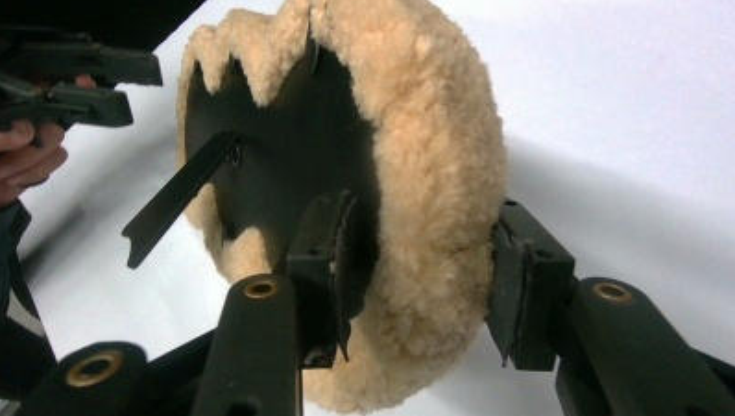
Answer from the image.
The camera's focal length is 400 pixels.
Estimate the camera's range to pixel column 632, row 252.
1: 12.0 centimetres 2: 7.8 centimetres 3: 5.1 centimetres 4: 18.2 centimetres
4
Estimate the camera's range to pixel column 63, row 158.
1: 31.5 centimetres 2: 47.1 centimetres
1
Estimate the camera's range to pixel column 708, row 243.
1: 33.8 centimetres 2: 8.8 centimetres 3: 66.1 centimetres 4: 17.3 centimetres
4
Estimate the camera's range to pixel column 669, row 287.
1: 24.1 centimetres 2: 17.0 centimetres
2
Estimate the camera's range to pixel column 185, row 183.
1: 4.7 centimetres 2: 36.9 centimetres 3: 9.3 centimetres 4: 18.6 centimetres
4
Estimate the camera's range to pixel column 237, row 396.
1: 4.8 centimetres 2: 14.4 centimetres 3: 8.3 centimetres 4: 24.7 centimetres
1
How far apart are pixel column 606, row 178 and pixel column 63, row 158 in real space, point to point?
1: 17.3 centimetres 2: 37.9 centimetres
2
